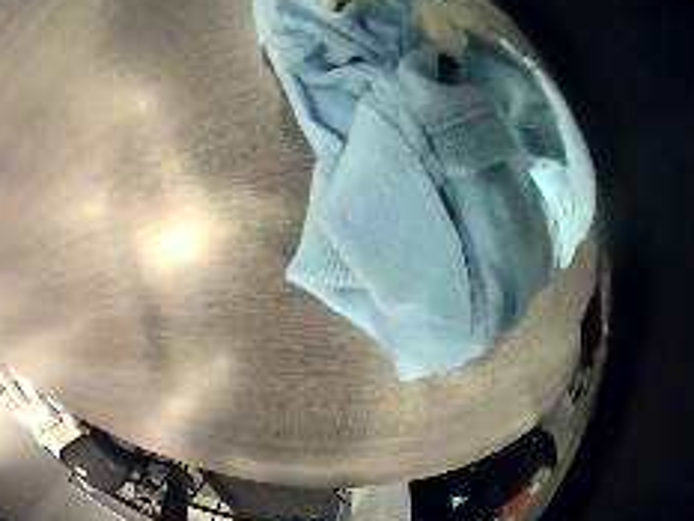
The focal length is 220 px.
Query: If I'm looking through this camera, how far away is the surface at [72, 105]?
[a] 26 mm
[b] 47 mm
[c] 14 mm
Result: b
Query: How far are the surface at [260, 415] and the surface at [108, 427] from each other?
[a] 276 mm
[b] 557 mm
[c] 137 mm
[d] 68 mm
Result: a
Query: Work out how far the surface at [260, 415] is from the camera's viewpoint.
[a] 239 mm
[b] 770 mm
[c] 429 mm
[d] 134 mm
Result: d
